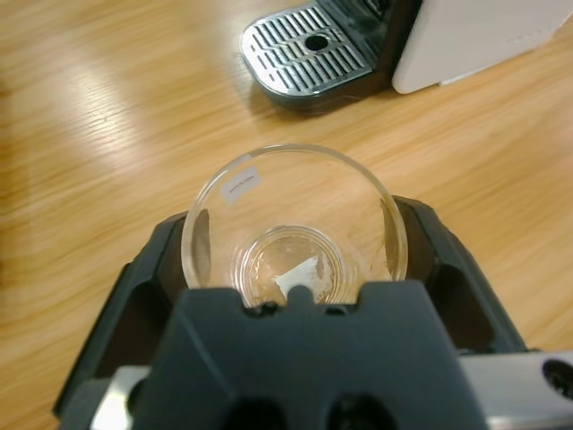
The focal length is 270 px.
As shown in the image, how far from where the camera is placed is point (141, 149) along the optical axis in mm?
191

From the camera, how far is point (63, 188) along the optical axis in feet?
0.592

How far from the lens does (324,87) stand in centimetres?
17.8

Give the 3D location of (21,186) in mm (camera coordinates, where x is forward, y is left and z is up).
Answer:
(181, 188, 32)

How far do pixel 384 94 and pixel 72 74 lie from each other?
0.253m

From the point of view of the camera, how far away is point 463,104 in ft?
0.687

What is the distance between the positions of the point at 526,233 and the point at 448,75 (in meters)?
0.132

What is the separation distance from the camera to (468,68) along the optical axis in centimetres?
20.9

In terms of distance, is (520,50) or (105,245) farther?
(520,50)

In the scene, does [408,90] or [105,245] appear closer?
[105,245]

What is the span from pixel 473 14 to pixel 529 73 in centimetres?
11.2

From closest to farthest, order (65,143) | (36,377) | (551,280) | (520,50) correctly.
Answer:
(36,377)
(551,280)
(65,143)
(520,50)

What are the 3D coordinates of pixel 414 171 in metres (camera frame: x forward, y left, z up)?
(0.190, -0.087, 0.043)

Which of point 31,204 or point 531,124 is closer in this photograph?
point 31,204

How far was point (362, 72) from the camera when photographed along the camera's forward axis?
18.3 centimetres

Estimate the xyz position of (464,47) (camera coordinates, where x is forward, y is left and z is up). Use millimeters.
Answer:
(184, -121, 131)

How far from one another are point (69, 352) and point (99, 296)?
33mm

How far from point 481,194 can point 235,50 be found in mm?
223

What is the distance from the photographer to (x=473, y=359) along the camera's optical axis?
4.9 cm

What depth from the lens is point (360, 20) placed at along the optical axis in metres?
0.177

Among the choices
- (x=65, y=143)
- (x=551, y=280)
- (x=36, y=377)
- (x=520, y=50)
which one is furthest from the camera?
(x=520, y=50)

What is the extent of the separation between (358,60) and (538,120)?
0.506 feet

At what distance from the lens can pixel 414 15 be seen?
153 millimetres
